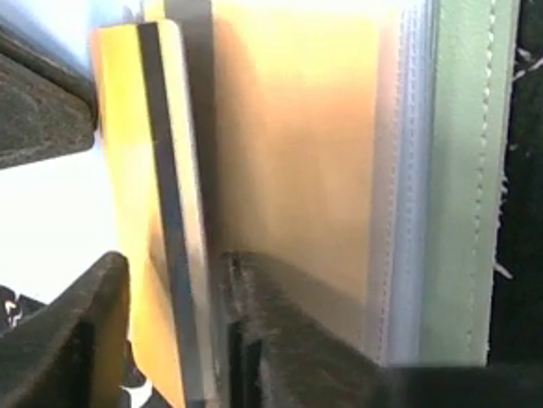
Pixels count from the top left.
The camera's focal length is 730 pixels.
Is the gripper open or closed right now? Closed on something thin
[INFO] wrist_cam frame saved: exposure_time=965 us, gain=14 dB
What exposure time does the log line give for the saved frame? The log line gives an exposure time of 965 us.
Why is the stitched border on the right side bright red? It's pale green, not red.
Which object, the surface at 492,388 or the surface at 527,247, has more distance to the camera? the surface at 527,247
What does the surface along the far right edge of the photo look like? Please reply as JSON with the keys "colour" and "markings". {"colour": "black", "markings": "white streaks"}
